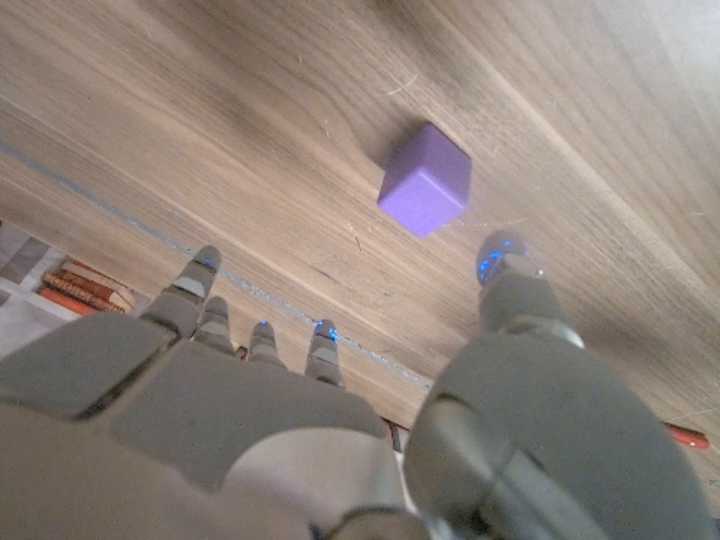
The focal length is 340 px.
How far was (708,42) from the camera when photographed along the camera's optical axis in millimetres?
166

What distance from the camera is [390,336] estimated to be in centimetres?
45.6

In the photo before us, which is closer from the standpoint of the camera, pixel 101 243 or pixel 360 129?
pixel 360 129

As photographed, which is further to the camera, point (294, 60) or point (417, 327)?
point (417, 327)

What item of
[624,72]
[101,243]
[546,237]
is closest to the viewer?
[624,72]

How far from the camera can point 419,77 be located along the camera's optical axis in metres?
0.20

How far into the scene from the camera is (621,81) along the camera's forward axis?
0.18 m

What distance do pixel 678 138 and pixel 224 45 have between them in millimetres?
258

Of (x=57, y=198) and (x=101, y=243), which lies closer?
(x=57, y=198)

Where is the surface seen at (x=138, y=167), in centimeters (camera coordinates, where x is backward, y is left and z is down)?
(-31.0, 21.8, -9.4)

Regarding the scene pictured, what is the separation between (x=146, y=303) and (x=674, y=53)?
695 mm

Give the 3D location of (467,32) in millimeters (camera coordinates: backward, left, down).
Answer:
(-178, -52, -109)

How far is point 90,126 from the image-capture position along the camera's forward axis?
28.3cm

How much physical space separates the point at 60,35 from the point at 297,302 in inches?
12.83

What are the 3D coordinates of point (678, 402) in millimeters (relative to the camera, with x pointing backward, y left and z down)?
(-402, -340, 133)

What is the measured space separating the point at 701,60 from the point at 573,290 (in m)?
0.17

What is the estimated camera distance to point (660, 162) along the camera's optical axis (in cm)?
20.9

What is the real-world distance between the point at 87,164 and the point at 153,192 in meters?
0.07

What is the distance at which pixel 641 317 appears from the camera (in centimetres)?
30.9

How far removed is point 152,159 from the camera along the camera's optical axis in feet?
0.98

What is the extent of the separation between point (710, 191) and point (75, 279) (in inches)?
30.56

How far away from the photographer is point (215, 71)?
21.9 cm

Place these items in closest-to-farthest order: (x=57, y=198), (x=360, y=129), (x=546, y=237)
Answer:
(x=360, y=129)
(x=546, y=237)
(x=57, y=198)
